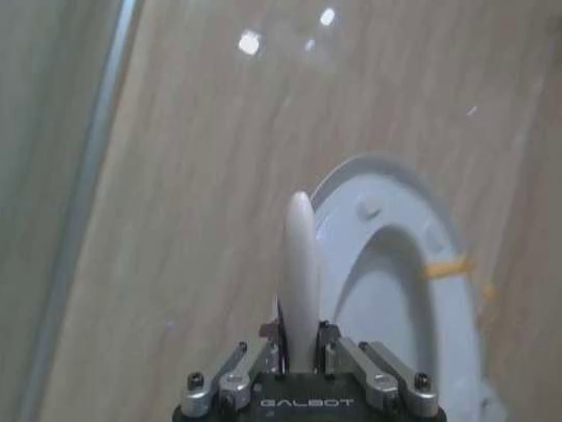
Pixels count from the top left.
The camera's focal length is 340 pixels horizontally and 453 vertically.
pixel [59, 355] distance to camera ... 75 cm
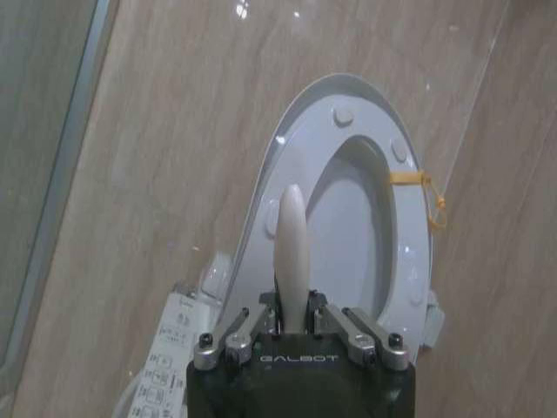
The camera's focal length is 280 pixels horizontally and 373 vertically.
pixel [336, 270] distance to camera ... 59 cm
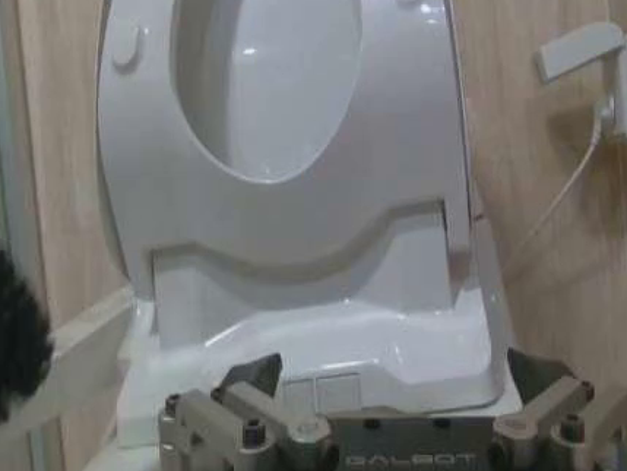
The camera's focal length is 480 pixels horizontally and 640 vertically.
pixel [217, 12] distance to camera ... 44 cm
